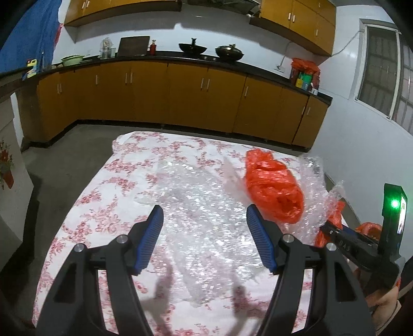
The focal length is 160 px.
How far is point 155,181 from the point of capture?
0.899 feet

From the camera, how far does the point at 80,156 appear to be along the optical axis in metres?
1.037

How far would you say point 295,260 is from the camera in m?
0.055

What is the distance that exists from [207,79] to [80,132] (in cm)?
148.2

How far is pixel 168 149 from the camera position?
368mm

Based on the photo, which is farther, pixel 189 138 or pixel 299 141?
pixel 299 141

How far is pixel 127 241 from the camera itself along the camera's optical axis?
6.7 cm

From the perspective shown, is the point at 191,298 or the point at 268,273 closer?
the point at 191,298

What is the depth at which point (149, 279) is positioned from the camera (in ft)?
0.461

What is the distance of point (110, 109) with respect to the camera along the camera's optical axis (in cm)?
138.9

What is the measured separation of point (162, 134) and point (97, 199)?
0.872ft

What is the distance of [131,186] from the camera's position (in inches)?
10.02

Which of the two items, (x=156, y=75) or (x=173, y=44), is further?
(x=173, y=44)

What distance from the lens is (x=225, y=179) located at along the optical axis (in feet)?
0.953

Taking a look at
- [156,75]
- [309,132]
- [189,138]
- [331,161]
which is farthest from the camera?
[309,132]

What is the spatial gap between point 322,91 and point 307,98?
489 mm

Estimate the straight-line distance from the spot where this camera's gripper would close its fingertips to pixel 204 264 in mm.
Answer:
82

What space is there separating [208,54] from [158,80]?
79.2 cm

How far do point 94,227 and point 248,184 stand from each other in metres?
0.229

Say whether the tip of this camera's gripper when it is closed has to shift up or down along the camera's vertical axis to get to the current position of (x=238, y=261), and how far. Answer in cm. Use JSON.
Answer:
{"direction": "down", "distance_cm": 7.5}

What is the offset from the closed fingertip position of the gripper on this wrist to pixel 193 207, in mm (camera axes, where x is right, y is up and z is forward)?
(-17, -21, 95)

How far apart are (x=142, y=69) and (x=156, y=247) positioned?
1553mm

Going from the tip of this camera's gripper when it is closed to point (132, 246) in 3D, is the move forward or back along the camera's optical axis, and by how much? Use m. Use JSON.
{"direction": "back", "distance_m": 0.063}

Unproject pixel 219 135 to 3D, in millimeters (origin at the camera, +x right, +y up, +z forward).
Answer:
(140, 366, 1706)

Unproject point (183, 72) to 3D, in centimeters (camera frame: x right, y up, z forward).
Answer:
(-20.8, 89.2, 126.2)

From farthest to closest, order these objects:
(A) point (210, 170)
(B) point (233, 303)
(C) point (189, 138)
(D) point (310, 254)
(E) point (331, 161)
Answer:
(E) point (331, 161) > (C) point (189, 138) > (A) point (210, 170) > (B) point (233, 303) > (D) point (310, 254)

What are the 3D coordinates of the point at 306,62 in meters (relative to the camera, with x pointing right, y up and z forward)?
(1.371, 1.469, 1.472)
